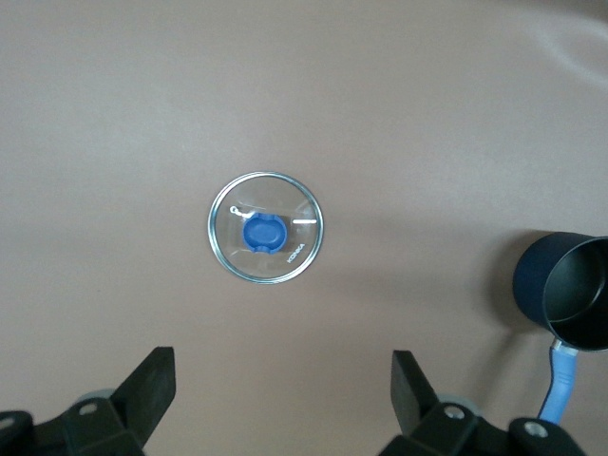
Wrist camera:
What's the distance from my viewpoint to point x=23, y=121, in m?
~0.524 metres

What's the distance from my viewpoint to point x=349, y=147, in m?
~0.555 metres

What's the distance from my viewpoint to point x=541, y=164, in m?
~0.574 metres

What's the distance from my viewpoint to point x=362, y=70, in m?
~0.541 metres

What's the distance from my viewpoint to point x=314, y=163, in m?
~0.555 metres

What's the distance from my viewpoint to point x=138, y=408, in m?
~0.118 metres

